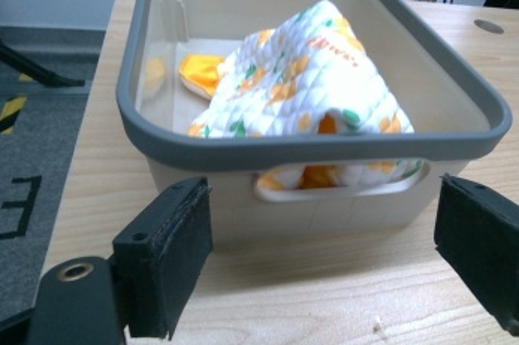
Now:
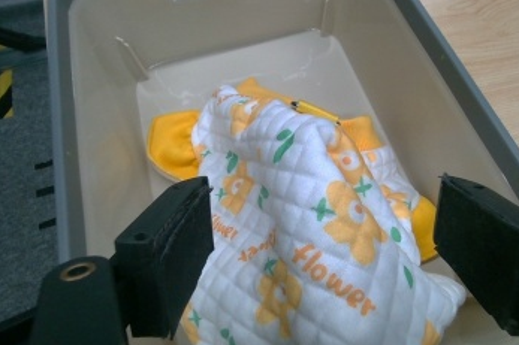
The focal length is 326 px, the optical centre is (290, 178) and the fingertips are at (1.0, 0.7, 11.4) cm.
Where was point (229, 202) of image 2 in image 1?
[244, 89]
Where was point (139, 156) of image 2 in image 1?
[171, 79]
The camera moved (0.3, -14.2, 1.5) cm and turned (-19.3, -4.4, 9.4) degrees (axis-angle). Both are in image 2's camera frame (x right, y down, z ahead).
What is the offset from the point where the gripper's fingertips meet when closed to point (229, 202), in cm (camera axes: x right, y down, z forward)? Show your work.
Match in image 1: (244, 89)
Lens distortion: small
Without the rotation = (244, 89) rotated by (19.3, 4.4, -9.4) degrees = (238, -36)
Parallax in y = -36 − 202 = -238 px
Pixels from centre = -36 − 178 = -214 px
Depth = (focal length × move down − pixels from centre × move ahead) / parallax = (326 × (-14.2) − (-214) × 1.5) / (-238) = (-4629.2 − (-321)) / (-238) = -4308.2 / (-238) = 18.1 cm
Right of the camera = (x − centre x) × depth / focal length = (229 − 290) × 18.1 / 326 = -3.4 cm
Down from the camera = (y − centre y) × depth / focal length = (202 − 178) × 18.1 / 326 = 1.3 cm
From the fingertips = (right, down, depth) − fingertips = (-3.4, 1.3, 18.1) − (1.0, 0.7, 11.4) = (-4.4, 0.6, 6.7) cm
Would the fingertips close on that exact spot? no
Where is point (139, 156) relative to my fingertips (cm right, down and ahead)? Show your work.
Match in image 1: (171, 79)
Lens distortion: small
Without the rotation = (171, 79) rotated by (19.3, 4.4, -9.4) degrees = (155, -31)
Parallax in y = -31 − 156 = -187 px
Pixels from centre = -31 − 178 = -209 px
Depth = (focal length × move down − pixels from centre × move ahead) / parallax = (326 × (-14.2) − (-209) × 1.5) / (-187) = (-4629.2 − (-313.5)) / (-187) = -4315.7 / (-187) = 23.1 cm
Right of the camera = (x − centre x) × depth / focal length = (139 − 290) × 23.1 / 326 = -10.7 cm
Down from the camera = (y − centre y) × depth / focal length = (156 − 178) × 23.1 / 326 = -1.6 cm
From the fingertips = (right, down, depth) − fingertips = (-10.7, -1.6, 23.1) − (1.0, 0.7, 11.4) = (-11.7, -2.3, 11.7) cm
Would the fingertips close on that exact spot? no
